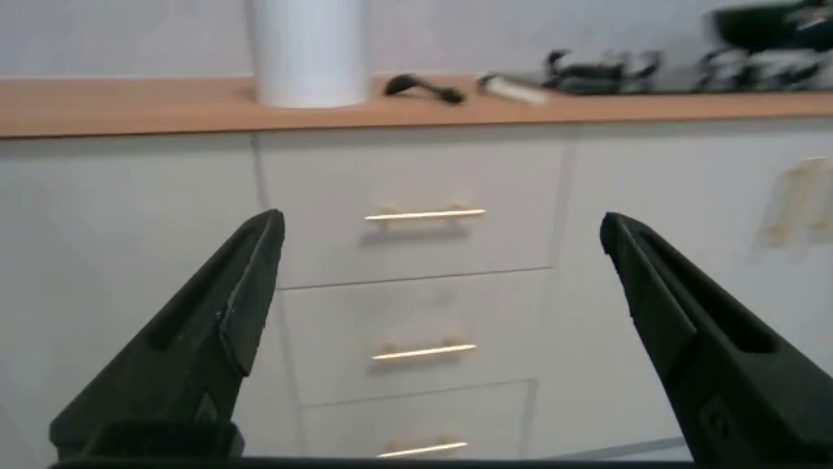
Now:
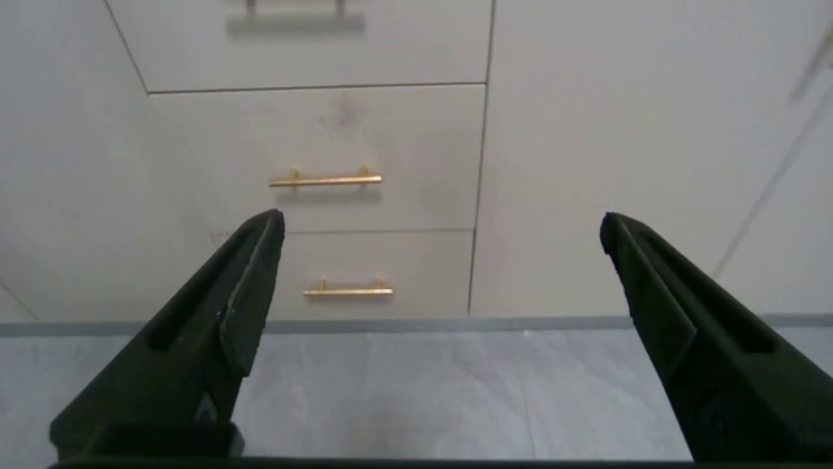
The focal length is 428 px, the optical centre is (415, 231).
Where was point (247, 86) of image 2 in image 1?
[373, 282]
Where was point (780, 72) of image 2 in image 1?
[734, 251]
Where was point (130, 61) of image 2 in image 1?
[280, 269]
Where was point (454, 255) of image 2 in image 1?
[514, 404]
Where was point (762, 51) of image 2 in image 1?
[722, 240]
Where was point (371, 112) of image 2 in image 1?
[467, 295]
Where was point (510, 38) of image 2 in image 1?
[570, 240]
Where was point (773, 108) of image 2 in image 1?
[733, 273]
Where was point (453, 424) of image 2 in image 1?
out of view
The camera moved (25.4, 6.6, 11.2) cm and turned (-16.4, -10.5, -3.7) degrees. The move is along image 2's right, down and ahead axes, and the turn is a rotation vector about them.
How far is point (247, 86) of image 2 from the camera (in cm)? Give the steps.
In image 1: (373, 282)
Lens distortion: small
With the camera's turn undone = (373, 282) rotated by (16.4, 10.5, 3.7) degrees = (453, 158)
Disparity in x = 453 - 247 = 206 px
Pixels from centre = 453 - 415 = 38 px
Depth = (focal length * move right - pixels from centre * move ahead) / disparity = (428 * 25.4 - 38 * 11.2) / 206 = (10871.2 - 425.6) / 206 = 10445.6 / 206 = 50.7 cm
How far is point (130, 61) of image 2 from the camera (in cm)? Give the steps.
In image 1: (280, 269)
Lens distortion: small
With the camera's turn undone = (280, 269) rotated by (16.4, 10.5, 3.7) degrees = (363, 140)
Disparity in x = 363 - 130 = 233 px
Pixels from centre = 363 - 415 = -52 px
Depth = (focal length * move right - pixels from centre * move ahead) / disparity = (428 * 25.4 - (-52) * 11.2) / 233 = (10871.2 - (-582.4)) / 233 = 11453.6 / 233 = 49.2 cm
